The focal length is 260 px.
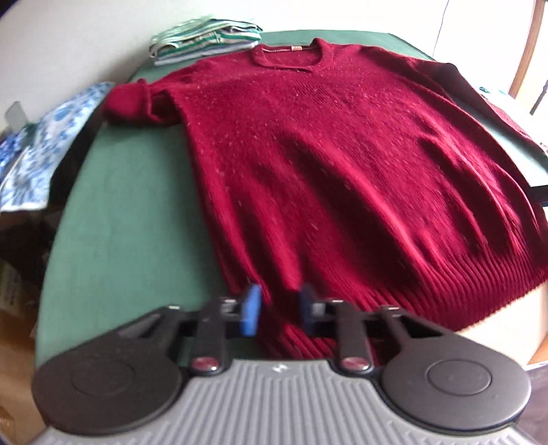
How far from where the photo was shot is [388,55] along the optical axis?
12.83 inches

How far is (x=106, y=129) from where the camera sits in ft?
0.870

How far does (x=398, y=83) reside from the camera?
28.9cm

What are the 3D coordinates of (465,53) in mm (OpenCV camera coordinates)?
(813, -787, 699)

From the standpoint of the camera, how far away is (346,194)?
0.167 metres

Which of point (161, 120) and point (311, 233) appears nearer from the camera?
point (311, 233)

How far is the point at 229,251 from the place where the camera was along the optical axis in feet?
0.488

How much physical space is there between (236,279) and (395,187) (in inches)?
5.07

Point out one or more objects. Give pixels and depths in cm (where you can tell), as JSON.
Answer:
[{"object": "blue flowery cloth", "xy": [45, 144]}, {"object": "red sweater", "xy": [343, 154], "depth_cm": 19.3}]

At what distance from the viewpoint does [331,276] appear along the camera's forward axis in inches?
5.62

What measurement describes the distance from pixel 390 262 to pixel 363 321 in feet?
0.222

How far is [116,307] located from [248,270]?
0.101 m

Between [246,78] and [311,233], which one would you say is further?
[246,78]

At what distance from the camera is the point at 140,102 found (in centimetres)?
26.0

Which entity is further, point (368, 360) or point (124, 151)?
point (124, 151)

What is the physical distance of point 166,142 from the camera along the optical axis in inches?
9.38

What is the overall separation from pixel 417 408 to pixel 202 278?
0.144m

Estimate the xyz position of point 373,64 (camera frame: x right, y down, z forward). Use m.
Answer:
(0.146, -0.266, 0.327)
